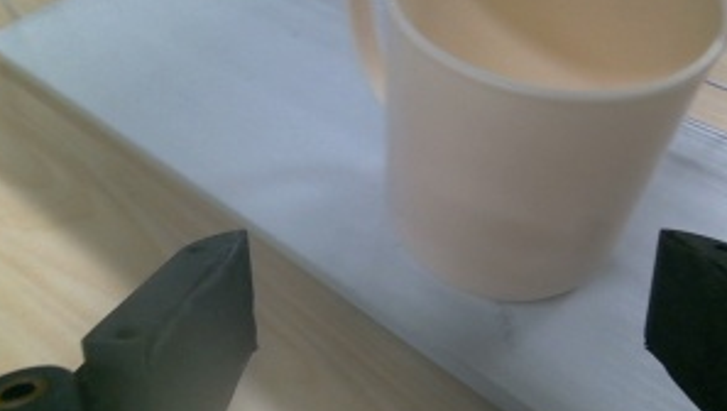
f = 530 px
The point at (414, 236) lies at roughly 7 inches from the camera.
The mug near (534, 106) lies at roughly 4 inches from the camera.
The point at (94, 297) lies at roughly 8 inches from the camera.
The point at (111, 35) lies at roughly 11 inches from the camera.
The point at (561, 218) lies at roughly 5 inches from the camera.
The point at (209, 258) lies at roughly 3 inches from the camera.
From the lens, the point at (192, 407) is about 3 inches away.
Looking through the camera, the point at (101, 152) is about 10 inches away.
